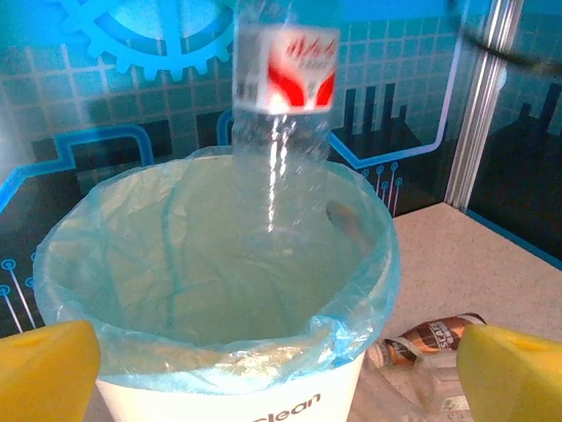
Question: What's the distance between point [514, 372] and point [404, 400], in cm? No need to be exact.
Answer: Approximately 44 cm.

Question: I'd like to know the distance between point [183, 407] and point [270, 34]. In cm, please. No need to be exact.
Answer: Approximately 21 cm.

Question: What's the distance to point [269, 348] from the camera position, in cm? No need to be exact.
Answer: Approximately 21 cm.

Question: Let me know the depth of point [514, 372]. In cm, please. No need to be exact.
Answer: Approximately 7 cm.

Question: Which is nearer in depth, point [404, 400] or point [270, 34]?
Answer: Point [270, 34].

Question: Find the distance between point [518, 170] and the camera. In cm, please. No need to be exact.
Answer: Approximately 80 cm.

